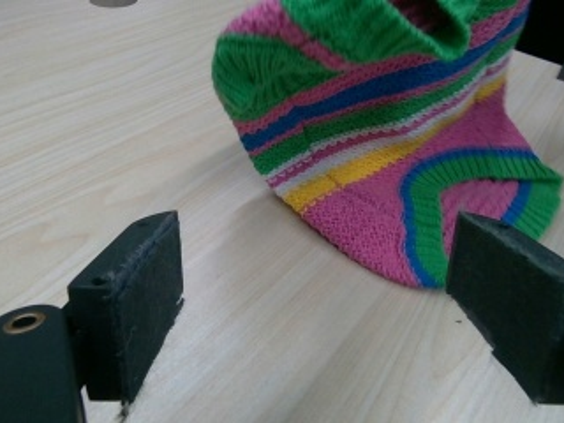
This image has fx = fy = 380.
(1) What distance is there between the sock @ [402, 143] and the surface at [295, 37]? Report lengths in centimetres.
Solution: The distance is about 11cm.
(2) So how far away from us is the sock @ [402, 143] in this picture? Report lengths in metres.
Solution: It's 0.23m away.
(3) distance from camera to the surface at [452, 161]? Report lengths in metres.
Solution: Depth: 0.24m.
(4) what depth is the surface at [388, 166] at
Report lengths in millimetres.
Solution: I'd say 226mm.
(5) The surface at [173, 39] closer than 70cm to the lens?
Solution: Yes
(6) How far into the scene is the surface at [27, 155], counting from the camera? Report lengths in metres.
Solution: 0.23m from the camera.
